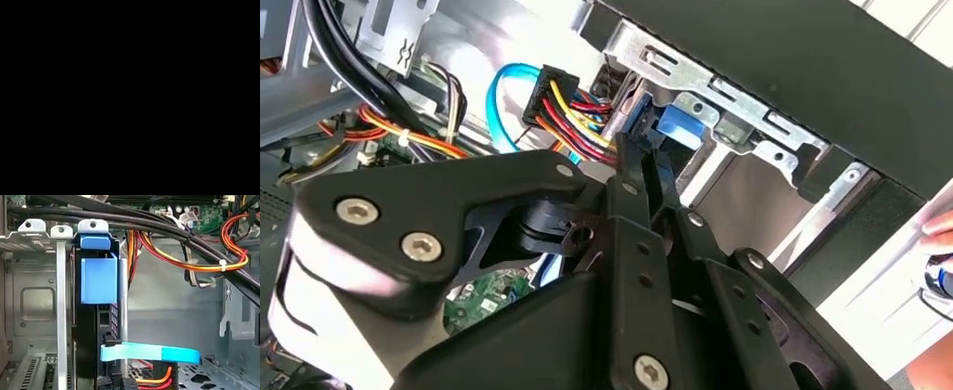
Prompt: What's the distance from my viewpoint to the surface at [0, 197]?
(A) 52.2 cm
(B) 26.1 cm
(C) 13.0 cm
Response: B

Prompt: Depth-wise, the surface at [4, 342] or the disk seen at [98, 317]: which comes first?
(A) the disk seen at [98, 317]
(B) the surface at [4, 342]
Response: A

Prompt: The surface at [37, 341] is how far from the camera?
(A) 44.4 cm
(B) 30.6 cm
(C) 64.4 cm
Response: B

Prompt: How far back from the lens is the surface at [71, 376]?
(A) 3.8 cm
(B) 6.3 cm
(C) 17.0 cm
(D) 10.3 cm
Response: C

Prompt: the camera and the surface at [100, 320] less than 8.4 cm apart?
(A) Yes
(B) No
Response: B

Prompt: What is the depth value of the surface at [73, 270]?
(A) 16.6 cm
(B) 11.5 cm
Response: A

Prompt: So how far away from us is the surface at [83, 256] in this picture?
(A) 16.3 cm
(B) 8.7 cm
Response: A

